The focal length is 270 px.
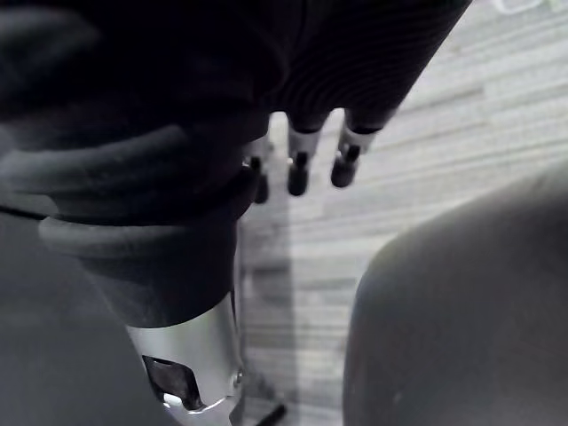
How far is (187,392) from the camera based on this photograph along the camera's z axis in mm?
79

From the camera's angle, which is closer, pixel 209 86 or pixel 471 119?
pixel 209 86

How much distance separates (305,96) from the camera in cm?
8.7

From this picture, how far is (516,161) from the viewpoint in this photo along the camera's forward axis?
20.33 inches

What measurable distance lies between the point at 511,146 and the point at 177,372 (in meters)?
0.688

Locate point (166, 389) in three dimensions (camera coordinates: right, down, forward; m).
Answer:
(-0.032, 0.048, 0.078)

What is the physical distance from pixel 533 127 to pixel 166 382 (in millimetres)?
719

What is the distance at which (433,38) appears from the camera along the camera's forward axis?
7.1 centimetres

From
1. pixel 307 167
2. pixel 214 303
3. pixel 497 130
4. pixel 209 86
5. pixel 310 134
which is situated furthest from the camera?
pixel 497 130

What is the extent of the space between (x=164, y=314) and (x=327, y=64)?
80mm

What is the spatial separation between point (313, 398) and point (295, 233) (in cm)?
38.8

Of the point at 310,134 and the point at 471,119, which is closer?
the point at 310,134

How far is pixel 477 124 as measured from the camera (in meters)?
0.553

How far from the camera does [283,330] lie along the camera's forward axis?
683mm

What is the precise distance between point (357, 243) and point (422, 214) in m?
0.148

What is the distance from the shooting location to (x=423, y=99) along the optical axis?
0.607 metres

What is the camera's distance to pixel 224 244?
2.67 inches

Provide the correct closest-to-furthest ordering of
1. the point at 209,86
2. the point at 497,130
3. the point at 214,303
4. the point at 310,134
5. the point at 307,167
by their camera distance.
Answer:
the point at 209,86 → the point at 214,303 → the point at 310,134 → the point at 307,167 → the point at 497,130

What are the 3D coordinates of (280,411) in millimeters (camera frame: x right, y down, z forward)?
(9, 451, 651)

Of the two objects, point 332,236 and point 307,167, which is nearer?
point 307,167

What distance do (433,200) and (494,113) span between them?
8.14 inches

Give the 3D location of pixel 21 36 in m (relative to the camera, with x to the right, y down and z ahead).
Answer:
(-0.032, -0.023, 0.033)

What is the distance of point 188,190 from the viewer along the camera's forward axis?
56mm
